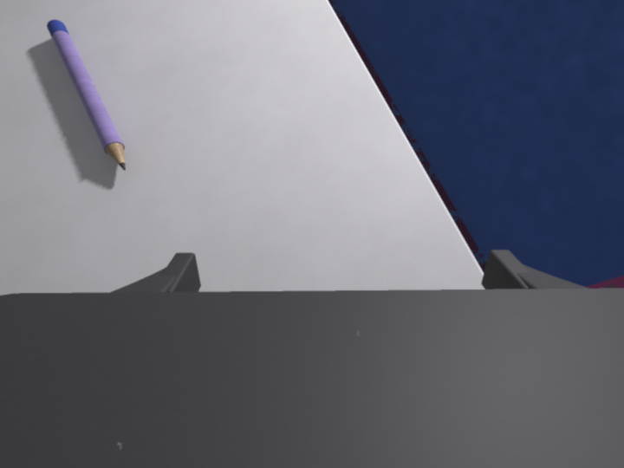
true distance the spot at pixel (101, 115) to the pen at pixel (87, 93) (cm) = 1.9
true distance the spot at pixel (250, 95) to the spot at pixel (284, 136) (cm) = 3.7
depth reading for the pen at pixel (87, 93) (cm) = 20.3
